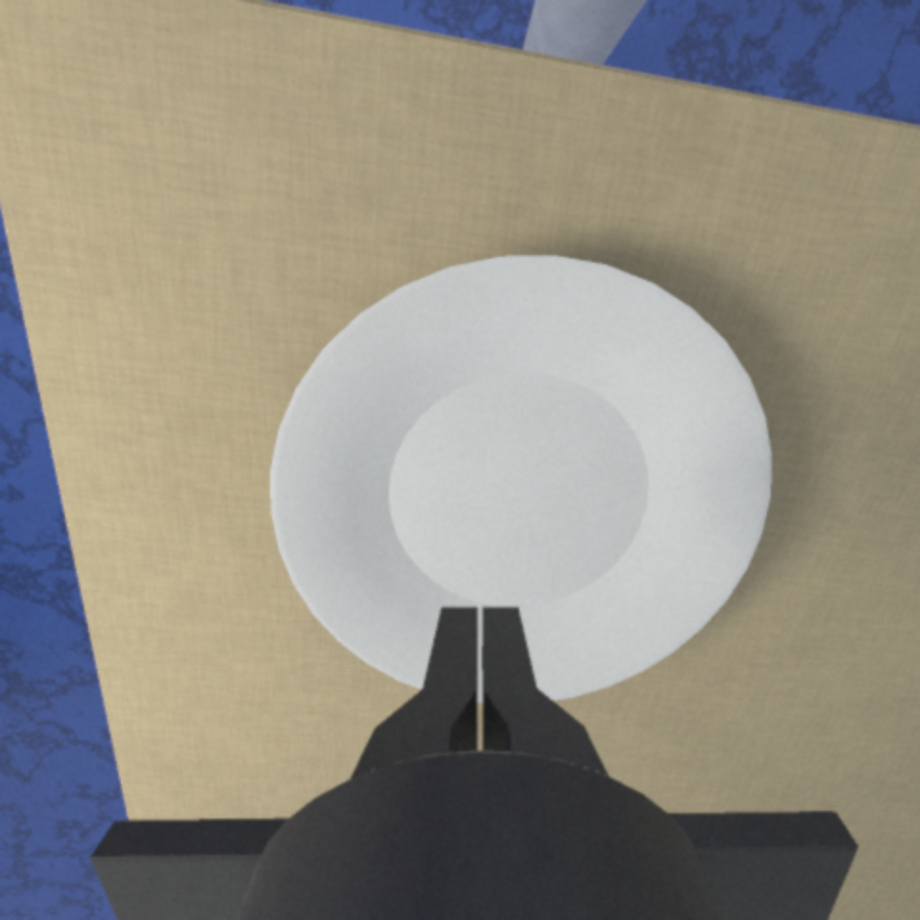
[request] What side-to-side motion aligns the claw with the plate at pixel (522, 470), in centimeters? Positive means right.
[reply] 1.9
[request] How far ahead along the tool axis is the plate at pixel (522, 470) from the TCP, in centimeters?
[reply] 9.4
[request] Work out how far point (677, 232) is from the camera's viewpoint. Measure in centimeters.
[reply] 18.6
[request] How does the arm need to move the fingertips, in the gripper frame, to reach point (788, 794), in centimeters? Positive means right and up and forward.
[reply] 19.7, -22.2, 10.8
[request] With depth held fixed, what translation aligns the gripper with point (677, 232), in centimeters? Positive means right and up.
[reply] 7.6, 10.6
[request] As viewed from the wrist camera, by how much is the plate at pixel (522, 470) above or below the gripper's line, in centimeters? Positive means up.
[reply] 1.0
